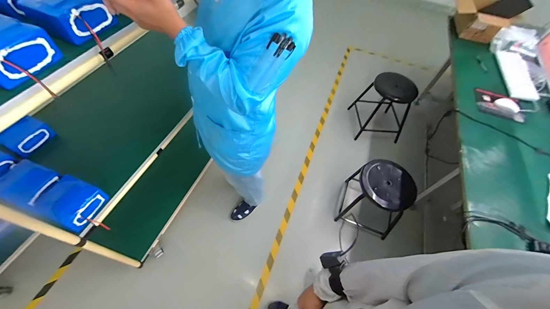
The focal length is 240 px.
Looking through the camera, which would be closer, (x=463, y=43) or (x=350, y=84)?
(x=463, y=43)

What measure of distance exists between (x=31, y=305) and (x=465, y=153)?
7.240ft

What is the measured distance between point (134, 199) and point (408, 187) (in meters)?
1.490

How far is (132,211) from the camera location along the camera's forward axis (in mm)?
1288

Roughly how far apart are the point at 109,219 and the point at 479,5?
256.4 centimetres

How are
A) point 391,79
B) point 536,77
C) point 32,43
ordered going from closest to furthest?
point 32,43 → point 536,77 → point 391,79

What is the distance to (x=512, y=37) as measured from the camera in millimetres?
1329

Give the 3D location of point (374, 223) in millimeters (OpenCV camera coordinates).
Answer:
(623, 431, 1467)

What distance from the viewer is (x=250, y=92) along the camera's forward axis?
570 millimetres

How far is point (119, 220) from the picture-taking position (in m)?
1.229

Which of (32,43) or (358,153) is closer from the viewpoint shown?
(32,43)

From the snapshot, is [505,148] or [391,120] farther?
[391,120]

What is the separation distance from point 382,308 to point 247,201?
1.145 metres

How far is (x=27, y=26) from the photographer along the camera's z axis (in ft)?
1.701

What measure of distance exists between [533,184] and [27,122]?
1972mm

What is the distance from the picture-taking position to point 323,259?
596 millimetres

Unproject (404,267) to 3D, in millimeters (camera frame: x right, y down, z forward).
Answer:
(213, 186, 388)

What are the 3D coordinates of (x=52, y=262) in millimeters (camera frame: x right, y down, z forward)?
(-1256, 610, 1325)

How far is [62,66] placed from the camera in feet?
1.870

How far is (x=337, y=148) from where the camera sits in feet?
5.950

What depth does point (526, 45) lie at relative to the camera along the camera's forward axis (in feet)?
4.234

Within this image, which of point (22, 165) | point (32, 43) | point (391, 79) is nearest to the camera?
point (32, 43)

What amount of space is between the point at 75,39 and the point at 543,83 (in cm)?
187.9
